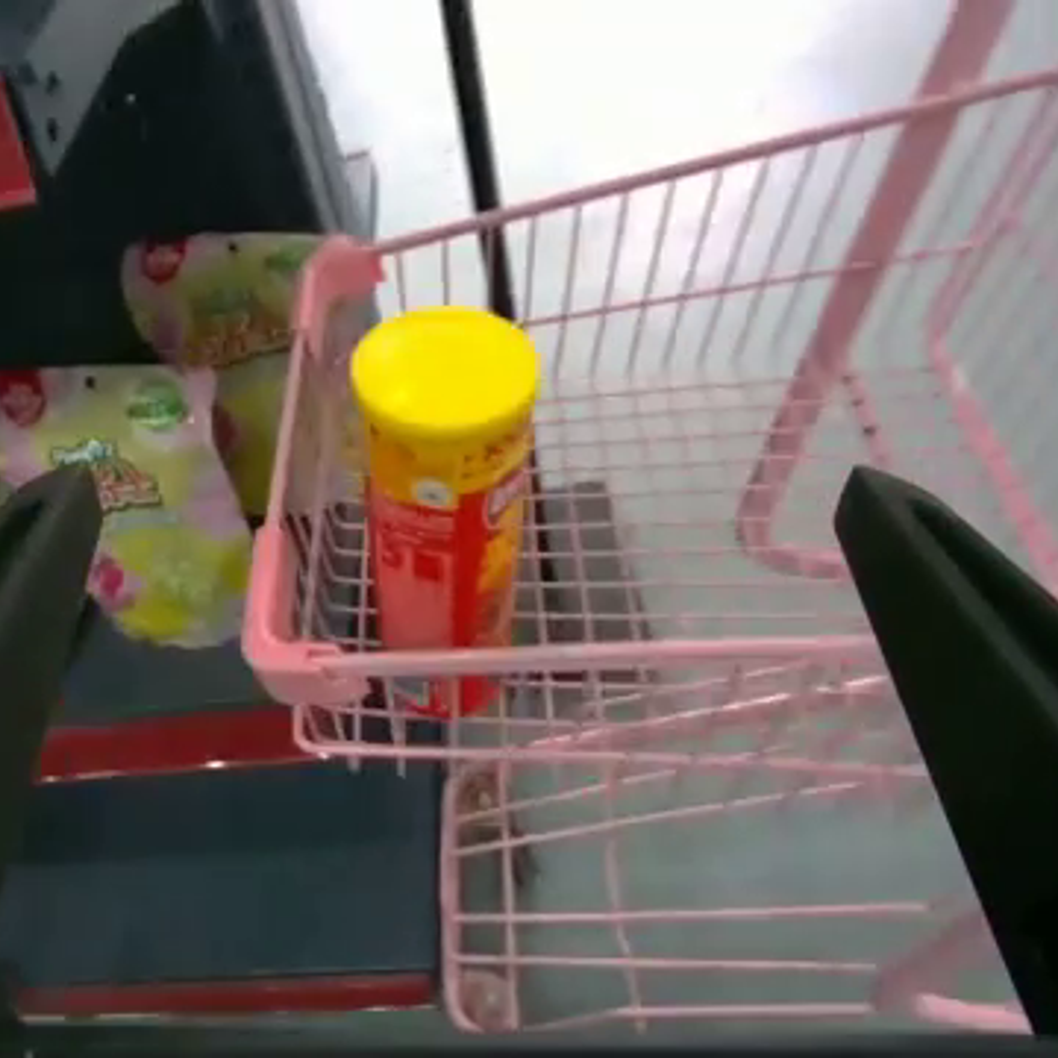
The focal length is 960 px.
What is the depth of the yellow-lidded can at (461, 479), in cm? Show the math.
Actual size ≈ 6.1 cm
Edges: (368, 479), (527, 479)
Size in pixels = 527 − 368 = 159 px
Depth = focal length × actual size / size in pixels = 960 × 6.1 / 159 = 36.8 cm
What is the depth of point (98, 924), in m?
0.980
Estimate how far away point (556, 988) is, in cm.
95.3
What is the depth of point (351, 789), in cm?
100.8
